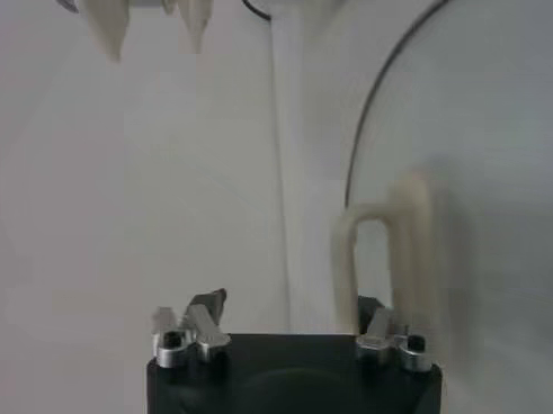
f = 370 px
What's the depth to the spot at (27, 80) in centimetres? Round it. 51
Given the spot at (393, 83) and the spot at (505, 212), return the one closer to the camera. spot at (505, 212)
what depth is the spot at (452, 57) at
Give it in centimetres. Round it. 20
Depth reading at the spot at (249, 205) in centimetres? Round it. 58
